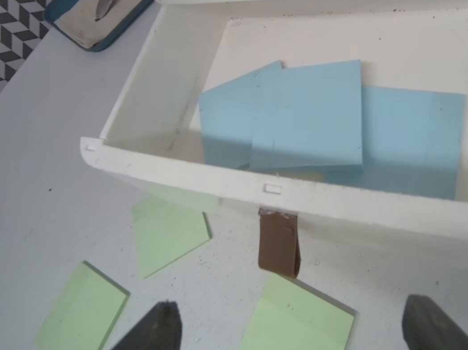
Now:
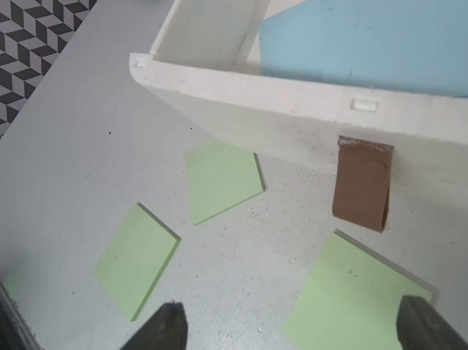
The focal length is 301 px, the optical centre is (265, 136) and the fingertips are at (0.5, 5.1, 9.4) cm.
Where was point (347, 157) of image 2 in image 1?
[266, 223]
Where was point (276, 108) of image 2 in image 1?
[209, 190]
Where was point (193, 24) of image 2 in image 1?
[136, 106]
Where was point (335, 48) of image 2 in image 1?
[262, 122]
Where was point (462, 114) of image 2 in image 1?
[335, 197]
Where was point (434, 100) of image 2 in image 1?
[317, 186]
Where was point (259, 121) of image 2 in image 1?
[196, 195]
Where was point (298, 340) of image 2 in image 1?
out of view
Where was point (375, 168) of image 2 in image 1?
[286, 231]
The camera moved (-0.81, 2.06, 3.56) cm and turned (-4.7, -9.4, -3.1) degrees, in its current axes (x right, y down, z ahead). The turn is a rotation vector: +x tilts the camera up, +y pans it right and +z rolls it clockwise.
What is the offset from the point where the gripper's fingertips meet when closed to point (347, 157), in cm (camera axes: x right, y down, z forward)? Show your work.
In image 1: (266, 223)
Lens distortion: small, but non-square pixels can throw off triangulation
Depth ≈ 11.4 cm
Right of the camera = (x − centre x) × depth ÷ focal length = (347 − 265) × 11.4 ÷ 301 = 3.1 cm
Down from the camera = (y − centre y) × depth ÷ focal length = (157 − 136) × 11.4 ÷ 301 = 0.8 cm
Offset = (right, down, depth) − fingertips = (3.1, 0.8, 11.4) − (0.5, 5.1, 9.4) = (2.6, -4.3, 2.0) cm
Between the fingers? no
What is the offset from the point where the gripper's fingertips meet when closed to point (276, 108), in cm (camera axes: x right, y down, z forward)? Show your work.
In image 1: (209, 190)
Lens distortion: small, but non-square pixels can throw off triangulation
Depth ≈ 12.0 cm
Right of the camera = (x − centre x) × depth ÷ focal length = (276 − 265) × 12.0 ÷ 301 = 0.4 cm
Down from the camera = (y − centre y) × depth ÷ focal length = (108 − 136) × 12.0 ÷ 301 = -1.1 cm
Offset = (right, down, depth) − fingertips = (0.4, -1.1, 12.0) − (0.5, 5.1, 9.4) = (-0.1, -6.2, 2.6) cm
Between the fingers? no
